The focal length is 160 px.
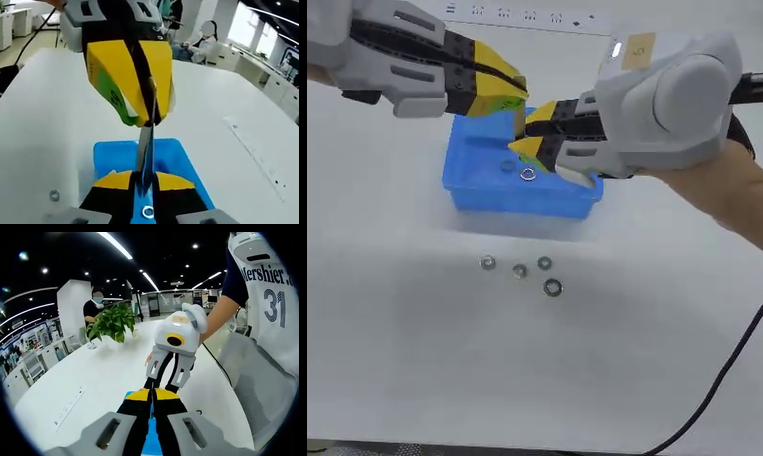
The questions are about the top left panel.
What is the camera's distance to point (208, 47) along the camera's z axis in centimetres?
199.7

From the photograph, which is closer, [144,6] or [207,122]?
[144,6]

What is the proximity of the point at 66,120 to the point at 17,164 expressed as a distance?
0.128m

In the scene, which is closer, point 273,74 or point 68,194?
point 68,194

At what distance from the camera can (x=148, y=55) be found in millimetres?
89

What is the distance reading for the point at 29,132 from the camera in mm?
218

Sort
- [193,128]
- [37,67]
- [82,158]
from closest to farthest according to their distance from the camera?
[82,158], [193,128], [37,67]

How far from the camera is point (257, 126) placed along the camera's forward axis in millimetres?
444

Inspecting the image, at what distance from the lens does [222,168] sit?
0.274 metres

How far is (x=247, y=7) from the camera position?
3.569 metres

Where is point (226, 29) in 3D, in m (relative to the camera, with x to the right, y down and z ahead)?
(2.149, -2.211, 3.557)

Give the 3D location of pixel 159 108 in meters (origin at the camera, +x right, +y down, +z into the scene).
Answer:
(0.005, -0.002, 0.081)

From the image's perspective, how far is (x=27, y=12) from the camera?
2309mm

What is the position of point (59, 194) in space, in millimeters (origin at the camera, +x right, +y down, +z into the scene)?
(-115, 111, 162)

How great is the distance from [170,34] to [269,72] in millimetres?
1824

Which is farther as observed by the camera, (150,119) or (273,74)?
(273,74)

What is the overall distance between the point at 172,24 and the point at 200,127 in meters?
2.175

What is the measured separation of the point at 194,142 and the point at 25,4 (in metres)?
4.834

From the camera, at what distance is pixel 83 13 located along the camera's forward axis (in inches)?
3.46

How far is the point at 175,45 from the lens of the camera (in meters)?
2.071

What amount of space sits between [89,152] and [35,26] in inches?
181.66

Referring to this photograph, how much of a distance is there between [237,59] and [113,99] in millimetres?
3133

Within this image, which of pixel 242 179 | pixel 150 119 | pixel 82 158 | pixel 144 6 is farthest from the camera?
pixel 242 179
